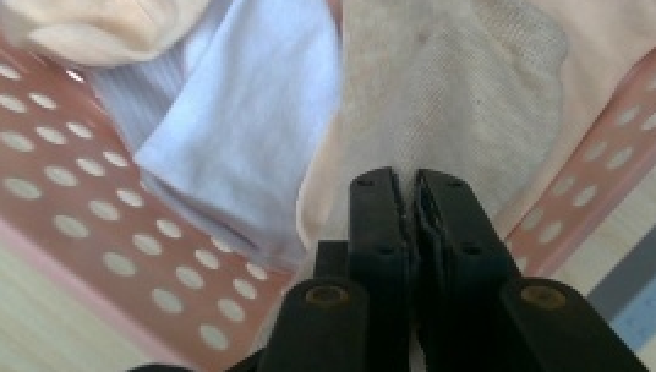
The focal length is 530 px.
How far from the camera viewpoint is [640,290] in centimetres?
11.6

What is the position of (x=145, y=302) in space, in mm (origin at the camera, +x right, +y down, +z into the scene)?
(-45, 29, 134)

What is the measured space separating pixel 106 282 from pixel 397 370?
80 millimetres

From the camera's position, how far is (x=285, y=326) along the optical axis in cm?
6.7

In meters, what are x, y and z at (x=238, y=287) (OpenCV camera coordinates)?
(-0.028, 0.032, 0.169)

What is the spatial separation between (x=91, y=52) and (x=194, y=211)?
0.193 ft

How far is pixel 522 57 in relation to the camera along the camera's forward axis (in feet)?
0.514

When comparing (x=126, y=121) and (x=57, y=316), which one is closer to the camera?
(x=126, y=121)

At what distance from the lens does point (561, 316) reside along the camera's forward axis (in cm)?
6.5

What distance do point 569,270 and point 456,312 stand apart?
0.145 metres

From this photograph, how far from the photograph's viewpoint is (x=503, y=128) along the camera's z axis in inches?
5.89

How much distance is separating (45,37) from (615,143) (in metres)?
0.182

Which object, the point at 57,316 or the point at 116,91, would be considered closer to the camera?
the point at 116,91

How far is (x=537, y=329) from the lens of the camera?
0.063m

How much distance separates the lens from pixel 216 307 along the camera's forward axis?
15.1cm

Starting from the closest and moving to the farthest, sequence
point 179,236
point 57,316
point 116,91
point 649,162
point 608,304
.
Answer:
point 608,304, point 649,162, point 179,236, point 116,91, point 57,316

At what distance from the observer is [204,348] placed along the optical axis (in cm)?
13.4

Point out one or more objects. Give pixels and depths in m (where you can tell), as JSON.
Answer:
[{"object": "beige sock", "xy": [454, 72]}, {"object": "white sock", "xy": [233, 72], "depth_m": 0.163}, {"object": "basket wall", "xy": [25, 206], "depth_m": 0.132}]
